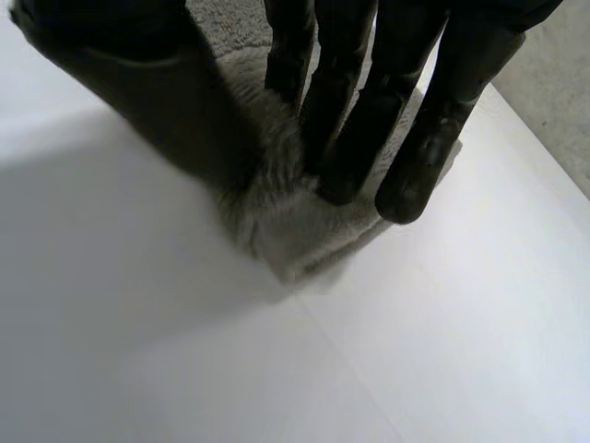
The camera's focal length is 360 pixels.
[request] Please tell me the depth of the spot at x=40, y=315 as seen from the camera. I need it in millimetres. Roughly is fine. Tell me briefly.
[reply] Roughly 159 mm.
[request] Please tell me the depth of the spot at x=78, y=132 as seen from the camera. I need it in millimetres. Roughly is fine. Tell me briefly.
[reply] Roughly 188 mm.
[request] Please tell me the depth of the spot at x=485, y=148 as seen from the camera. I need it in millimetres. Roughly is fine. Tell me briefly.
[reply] Roughly 380 mm.
